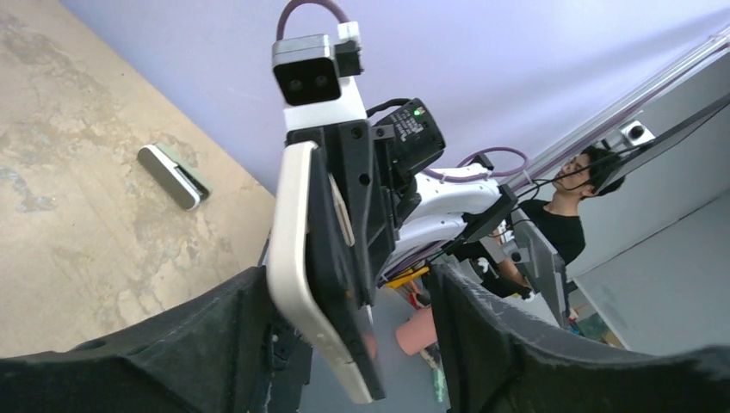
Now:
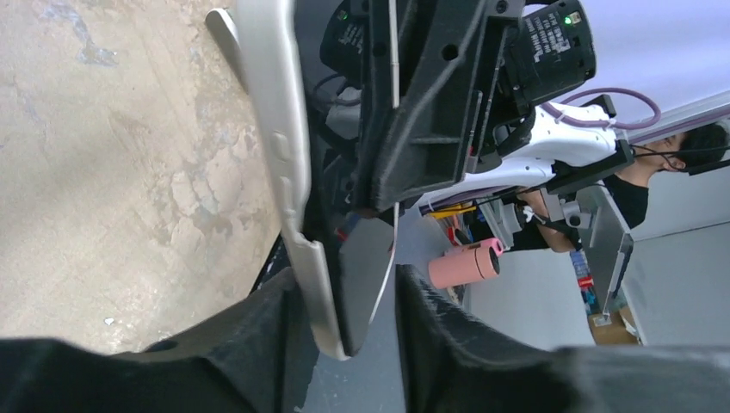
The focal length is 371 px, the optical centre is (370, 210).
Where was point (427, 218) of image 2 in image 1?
[384, 289]
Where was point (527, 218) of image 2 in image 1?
[483, 268]
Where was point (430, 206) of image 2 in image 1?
[384, 276]
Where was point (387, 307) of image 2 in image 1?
hidden
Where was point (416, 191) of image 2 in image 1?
moved
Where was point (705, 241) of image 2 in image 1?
[651, 251]
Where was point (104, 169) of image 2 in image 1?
[48, 300]
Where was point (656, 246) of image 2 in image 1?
[613, 267]
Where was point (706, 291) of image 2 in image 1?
[671, 296]
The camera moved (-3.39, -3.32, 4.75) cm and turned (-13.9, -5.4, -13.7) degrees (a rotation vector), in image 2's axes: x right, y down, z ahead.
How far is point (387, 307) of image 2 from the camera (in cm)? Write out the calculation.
Same point in image 1: hidden, so can't triangulate
Estimated depth ≈ 60.5 cm
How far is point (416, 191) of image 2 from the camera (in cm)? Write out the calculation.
Same point in image 1: it moved, so can't triangulate
Estimated depth ≈ 17.4 cm
